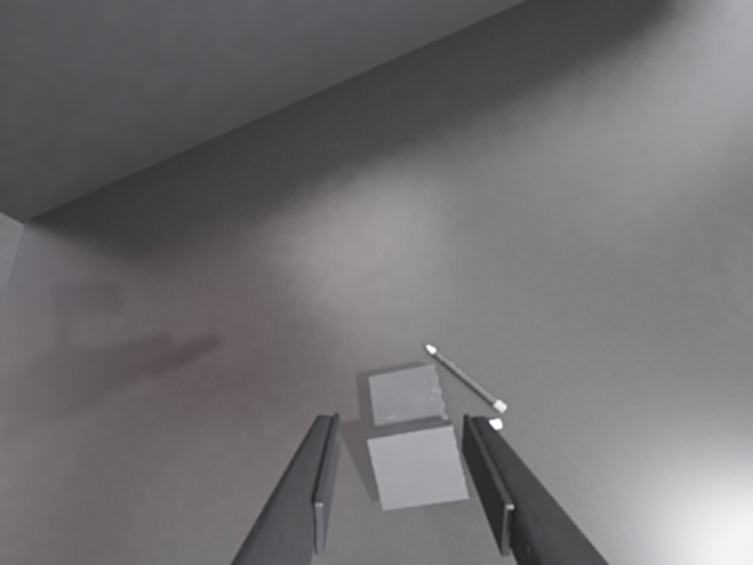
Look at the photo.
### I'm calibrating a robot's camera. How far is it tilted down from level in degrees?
60 deg.

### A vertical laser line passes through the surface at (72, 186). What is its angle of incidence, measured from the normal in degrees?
90 deg.

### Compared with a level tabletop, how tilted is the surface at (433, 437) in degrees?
26 deg.

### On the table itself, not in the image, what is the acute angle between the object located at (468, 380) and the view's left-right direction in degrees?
44 deg.

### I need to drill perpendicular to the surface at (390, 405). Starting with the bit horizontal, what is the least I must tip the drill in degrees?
90 deg.

